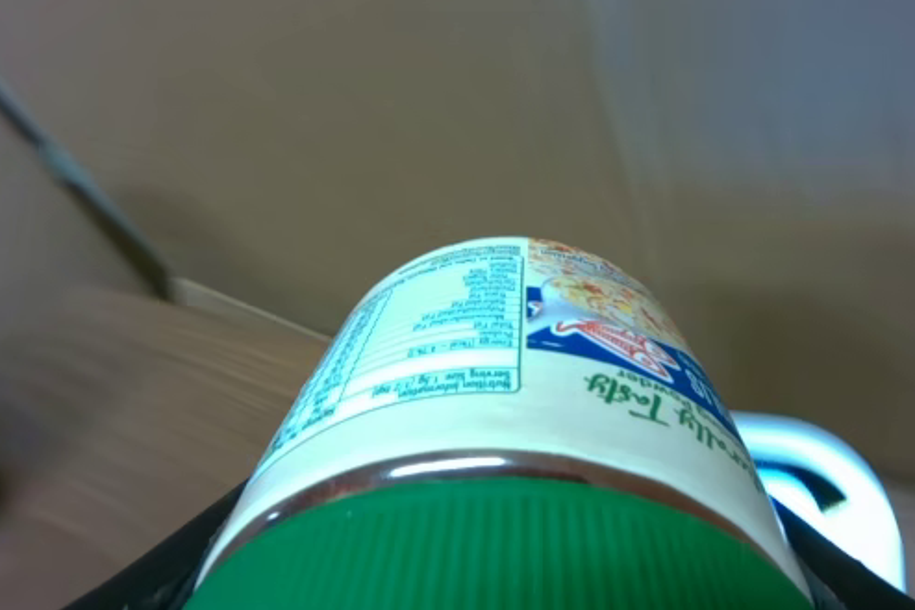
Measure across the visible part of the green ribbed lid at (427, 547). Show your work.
Actual size ≈ 4.9 cm
Edge pixels: (241, 547), (749, 547)
Apparent size = 749 − 241 = 508 px
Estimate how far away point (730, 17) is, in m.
0.147
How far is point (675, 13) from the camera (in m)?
0.154
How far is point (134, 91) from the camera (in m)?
0.405
